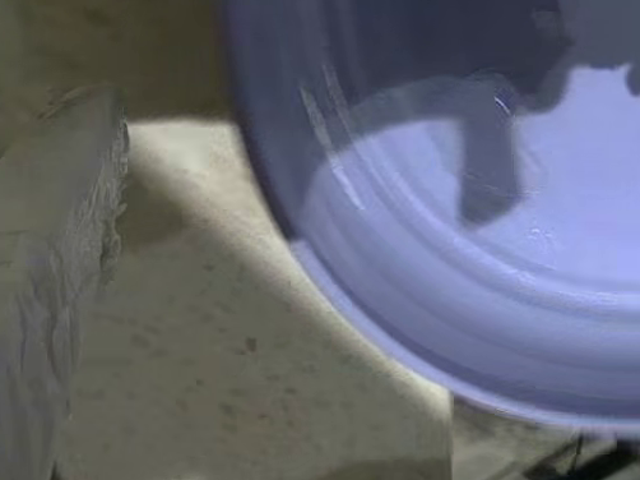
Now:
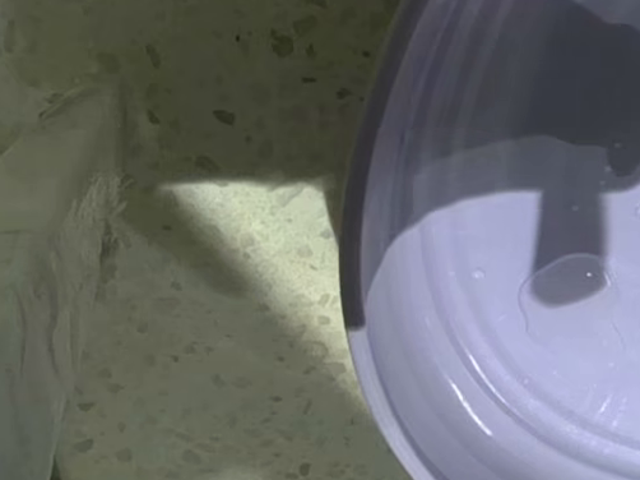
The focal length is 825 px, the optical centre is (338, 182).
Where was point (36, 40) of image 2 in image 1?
out of view
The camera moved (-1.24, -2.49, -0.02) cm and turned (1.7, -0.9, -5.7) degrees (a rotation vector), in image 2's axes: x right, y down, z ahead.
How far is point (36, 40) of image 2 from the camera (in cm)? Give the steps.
In image 1: out of view, so can't triangulate
Depth ≈ 12.9 cm
